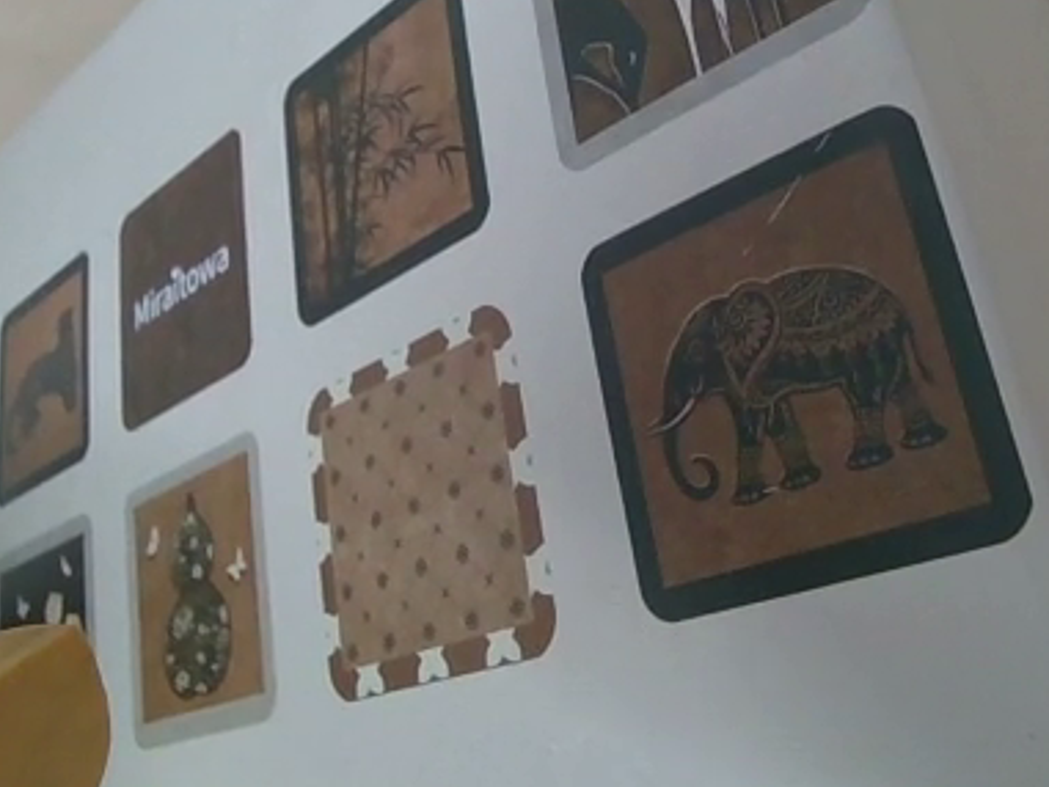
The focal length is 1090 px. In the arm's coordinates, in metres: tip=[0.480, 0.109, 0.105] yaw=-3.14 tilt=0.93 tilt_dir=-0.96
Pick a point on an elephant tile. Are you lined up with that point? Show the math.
Elephant tile: at (799, 364)
Where the gripper would land if lowered straight down: (691, 673)
Error right in the image: about 0.012 m
Error up in the image: about 0.028 m
Image right, in the arm's axes = (cos(yaw), sin(yaw)) = (cos(-3.14), sin(-3.14)) = (-1.000, -0.002)
Image up, in the arm's axes = (-sin(yaw), cos(yaw)) = (0.002, -1.000)
Move = error right * image right + error up * image up = 0.012 * (-1.000, -0.002) + 0.028 * (0.002, -1.000) = (-0.012, -0.028) m
Target = tip + move = (0.480, 0.109) + (-0.012, -0.028) = (0.468, 0.081) m
Length of the move = sqrt((-0.012)^2 + (-0.028)^2) = 0.030 m
Lined up (within 0.02 m)? 0.030 >= 0.02, so no
